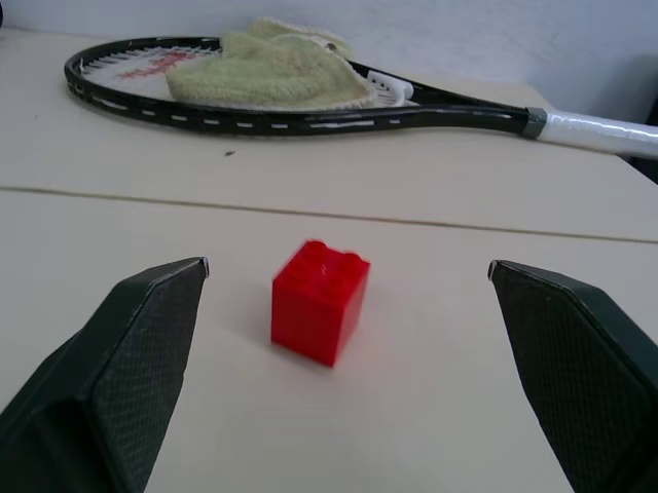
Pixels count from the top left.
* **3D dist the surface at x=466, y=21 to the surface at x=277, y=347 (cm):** 60.5
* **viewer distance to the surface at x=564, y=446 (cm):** 7.0
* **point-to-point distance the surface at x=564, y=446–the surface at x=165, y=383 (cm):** 7.2
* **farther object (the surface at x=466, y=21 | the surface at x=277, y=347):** surface at x=466, y=21
